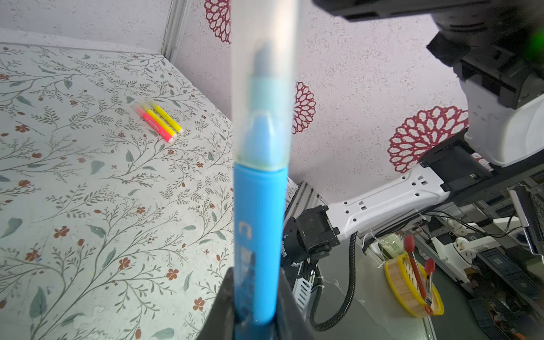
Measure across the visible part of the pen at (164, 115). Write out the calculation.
Actual size ~ 14.5 cm
Opposite edges: (147, 98), (182, 133)
Apparent size = sqrt((182 - 147)**2 + (133 - 98)**2) = 49 px
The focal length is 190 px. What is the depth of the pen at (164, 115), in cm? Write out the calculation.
Depth = focal length * actual size / apparent size = 190 * 14.5 / 49 = 56.2 cm
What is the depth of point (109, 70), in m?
0.534
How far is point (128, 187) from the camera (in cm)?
36.8
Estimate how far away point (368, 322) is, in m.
0.480
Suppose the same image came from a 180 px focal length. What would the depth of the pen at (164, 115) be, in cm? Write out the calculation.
Depth = focal length * actual size / apparent size = 180 * 14.5 / 49 = 53.3 cm
